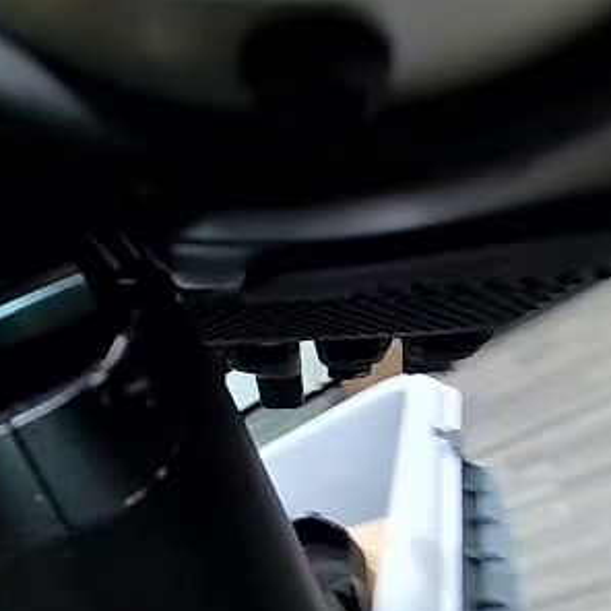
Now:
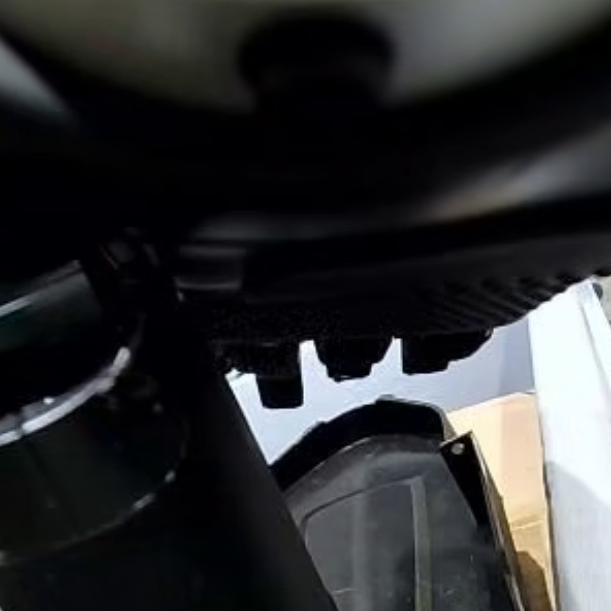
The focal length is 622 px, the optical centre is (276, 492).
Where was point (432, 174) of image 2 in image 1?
on the gripper
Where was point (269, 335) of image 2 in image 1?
on the gripper
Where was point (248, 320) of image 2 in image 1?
on the gripper
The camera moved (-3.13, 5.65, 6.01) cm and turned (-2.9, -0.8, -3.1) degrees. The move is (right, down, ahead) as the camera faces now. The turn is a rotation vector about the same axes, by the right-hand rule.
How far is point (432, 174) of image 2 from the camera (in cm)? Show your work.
Same point in image 1: it moves with the camera, so can't triangulate
Depth ≈ 5.0 cm
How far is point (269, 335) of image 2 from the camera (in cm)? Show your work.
Same point in image 1: it moves with the camera, so can't triangulate
Depth ≈ 7.0 cm
